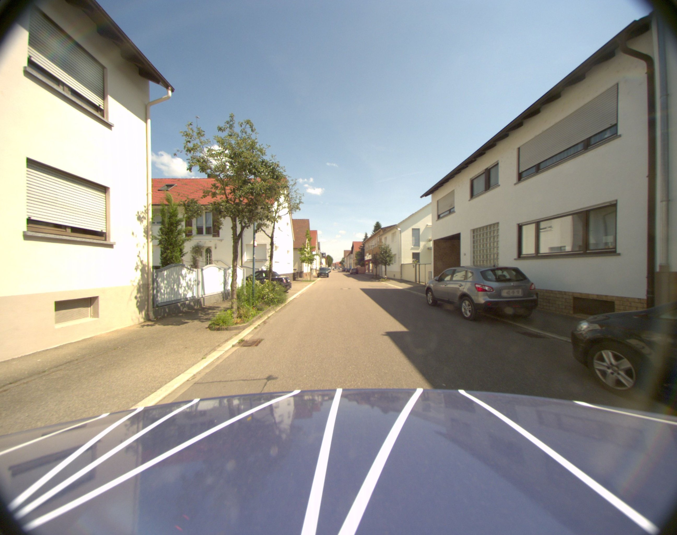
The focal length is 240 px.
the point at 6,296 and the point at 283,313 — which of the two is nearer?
the point at 6,296

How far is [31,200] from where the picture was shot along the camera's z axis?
410 centimetres

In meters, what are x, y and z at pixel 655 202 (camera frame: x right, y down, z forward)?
(6.43, -1.38, 4.84)

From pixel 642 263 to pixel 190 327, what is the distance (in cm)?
1096

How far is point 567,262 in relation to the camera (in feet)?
22.4

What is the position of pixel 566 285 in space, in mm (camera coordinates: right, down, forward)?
(6541, 433, 6870)

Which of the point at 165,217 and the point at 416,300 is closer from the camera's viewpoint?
the point at 165,217

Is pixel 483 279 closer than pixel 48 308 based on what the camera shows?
No

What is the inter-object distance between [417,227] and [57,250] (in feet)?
91.0

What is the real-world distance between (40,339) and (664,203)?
11.8 meters

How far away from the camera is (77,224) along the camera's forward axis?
4856mm

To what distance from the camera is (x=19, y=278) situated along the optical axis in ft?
12.7

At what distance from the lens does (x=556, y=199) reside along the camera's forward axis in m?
7.14

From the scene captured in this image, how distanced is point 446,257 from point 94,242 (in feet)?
55.0

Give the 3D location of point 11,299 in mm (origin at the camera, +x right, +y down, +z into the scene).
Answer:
(-5240, 473, 3797)

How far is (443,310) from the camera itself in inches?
360

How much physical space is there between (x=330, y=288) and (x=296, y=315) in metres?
10.1

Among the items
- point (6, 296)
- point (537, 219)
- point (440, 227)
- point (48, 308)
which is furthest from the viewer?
point (440, 227)

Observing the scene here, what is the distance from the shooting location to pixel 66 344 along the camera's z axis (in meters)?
4.55

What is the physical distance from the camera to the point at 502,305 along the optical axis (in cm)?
616

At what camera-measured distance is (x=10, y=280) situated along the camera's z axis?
149 inches

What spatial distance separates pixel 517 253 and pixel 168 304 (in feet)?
39.6

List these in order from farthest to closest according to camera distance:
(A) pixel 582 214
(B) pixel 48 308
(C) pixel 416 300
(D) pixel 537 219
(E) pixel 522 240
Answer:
(C) pixel 416 300 → (E) pixel 522 240 → (D) pixel 537 219 → (A) pixel 582 214 → (B) pixel 48 308
